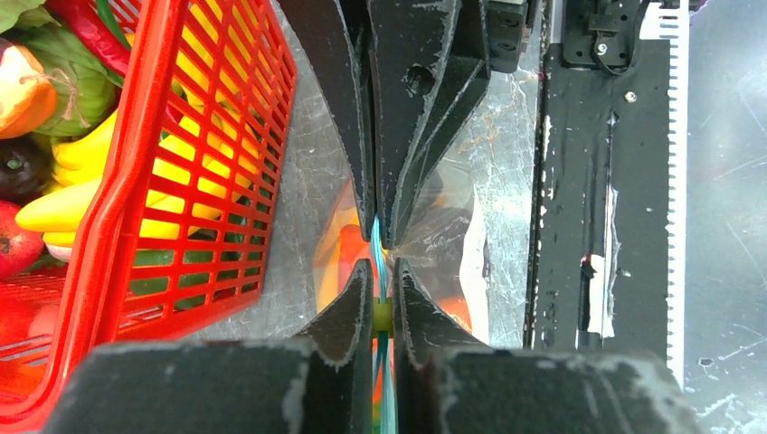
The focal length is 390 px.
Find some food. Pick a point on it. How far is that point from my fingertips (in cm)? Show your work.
Where the fingertips would meet: at (384, 267), depth ≈ 14.9 cm
Food: at (27, 92), depth ≈ 28.3 cm
Forward = object depth - fingertip depth = 28.3 - 14.9 = 13.4 cm
Right of the fingertips ≈ -26.2 cm
Down from the fingertips ≈ -11.0 cm
Distance = √(forward² + right² + down²) = √(13.4² + (-26.2)² + (-11.0)²) = 31.4 cm
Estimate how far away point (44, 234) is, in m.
0.295
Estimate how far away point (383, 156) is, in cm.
12.6
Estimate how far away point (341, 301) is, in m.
0.101
